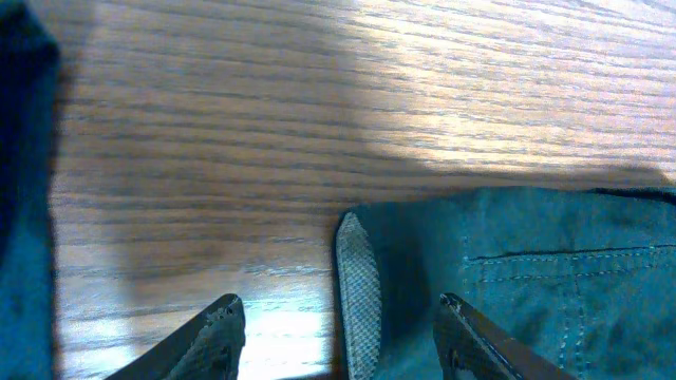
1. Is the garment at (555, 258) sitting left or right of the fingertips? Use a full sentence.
For alignment with the garment at (555, 258), the direction of travel is right.
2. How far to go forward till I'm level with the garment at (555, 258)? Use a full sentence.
The fingertips would come level with the garment at (555, 258) after a forward move of 1.4 inches.
